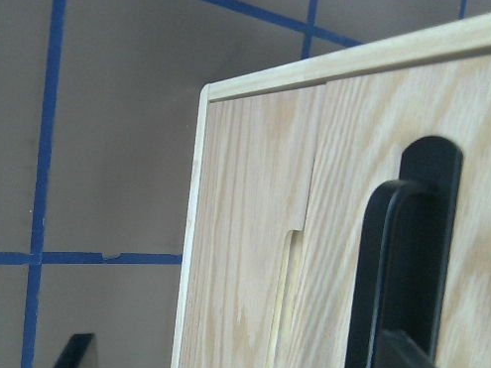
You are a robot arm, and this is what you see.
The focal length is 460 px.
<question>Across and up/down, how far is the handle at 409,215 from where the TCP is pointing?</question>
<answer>Right 7.8 centimeters and up 3.7 centimeters.</answer>
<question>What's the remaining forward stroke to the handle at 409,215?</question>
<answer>Approximately 5.5 centimeters.</answer>
